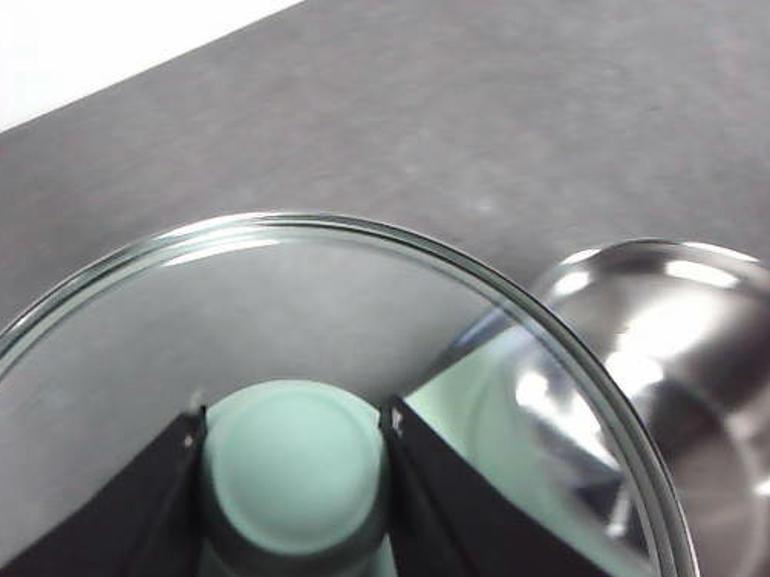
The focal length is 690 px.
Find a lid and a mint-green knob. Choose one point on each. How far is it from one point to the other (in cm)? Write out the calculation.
Lid: at (207, 309), depth ≈ 16.7 cm
Mint-green knob: at (294, 493), depth ≈ 10.1 cm
Gap across the image ≈ 3.0 cm
Depth gap = 16.7 - 10.1 = 6.6 cm
Distance = sqrt(gap across the image^2 + depth gap^2) = sqrt(3.0^2 + 6.6^2) = 7.2 cm
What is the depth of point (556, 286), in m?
0.305
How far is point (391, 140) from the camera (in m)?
0.552
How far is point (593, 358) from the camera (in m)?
0.155
